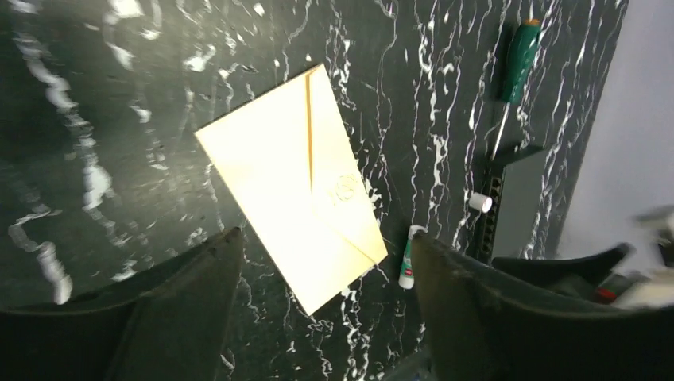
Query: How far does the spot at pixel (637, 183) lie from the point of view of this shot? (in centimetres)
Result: 58.6
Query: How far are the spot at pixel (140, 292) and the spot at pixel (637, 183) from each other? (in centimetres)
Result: 76.6
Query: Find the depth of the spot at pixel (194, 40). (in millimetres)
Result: 215
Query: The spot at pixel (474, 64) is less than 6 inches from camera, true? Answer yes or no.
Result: No.
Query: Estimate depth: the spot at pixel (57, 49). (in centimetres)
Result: 18.1
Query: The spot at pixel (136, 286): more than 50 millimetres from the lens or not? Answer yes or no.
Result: Yes.
